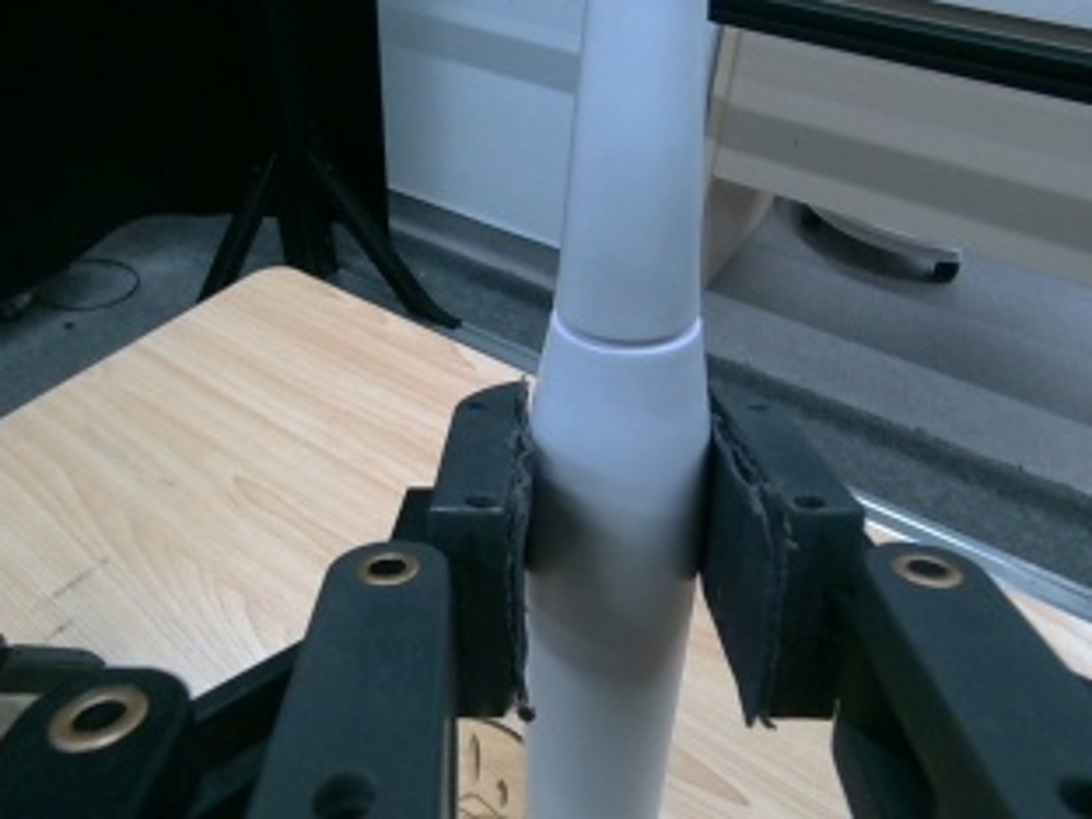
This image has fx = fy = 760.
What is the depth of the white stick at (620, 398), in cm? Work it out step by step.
True span ≈ 2.0 cm
Edges: (533, 397), (705, 400)
Span in the image = √((705 − 533)² + (400 − 397)²) = 172 px
Distance from the camera = focal length × true span ÷ span in the image = 760 × 2.0 ÷ 172 = 8.8 cm
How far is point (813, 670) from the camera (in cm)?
7.7
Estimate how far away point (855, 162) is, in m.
1.244
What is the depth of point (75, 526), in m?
0.423
